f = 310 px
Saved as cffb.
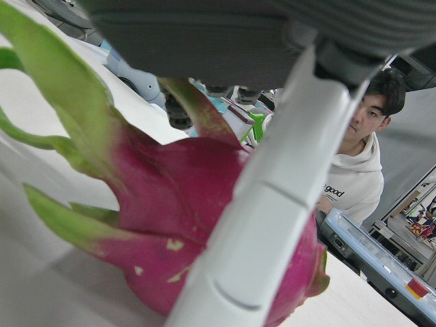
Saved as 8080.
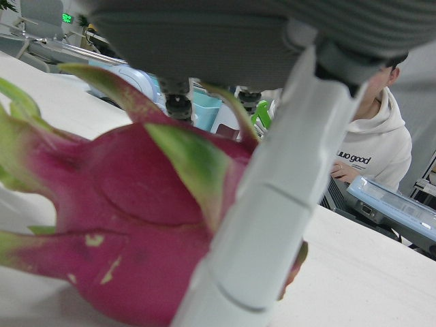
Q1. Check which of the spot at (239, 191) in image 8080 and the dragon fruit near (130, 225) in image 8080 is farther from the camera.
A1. Looks like the dragon fruit near (130, 225) in image 8080.

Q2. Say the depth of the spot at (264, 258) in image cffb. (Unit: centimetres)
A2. Close to 6 cm.

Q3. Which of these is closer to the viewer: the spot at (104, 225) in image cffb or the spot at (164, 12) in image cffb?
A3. That's the spot at (164, 12) in image cffb.

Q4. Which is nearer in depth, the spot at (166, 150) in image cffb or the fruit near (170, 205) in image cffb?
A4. I'd say the fruit near (170, 205) in image cffb.

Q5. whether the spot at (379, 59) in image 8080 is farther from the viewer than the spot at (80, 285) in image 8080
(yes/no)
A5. No

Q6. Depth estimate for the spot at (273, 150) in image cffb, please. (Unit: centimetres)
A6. Maybe 7 cm.

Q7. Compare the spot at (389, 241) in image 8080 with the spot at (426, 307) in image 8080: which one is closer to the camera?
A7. The closer one is the spot at (426, 307) in image 8080.

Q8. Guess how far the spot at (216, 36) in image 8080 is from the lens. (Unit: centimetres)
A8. 8 cm or so.

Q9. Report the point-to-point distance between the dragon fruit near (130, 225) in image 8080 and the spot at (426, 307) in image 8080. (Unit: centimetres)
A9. Estimated: 30 cm.

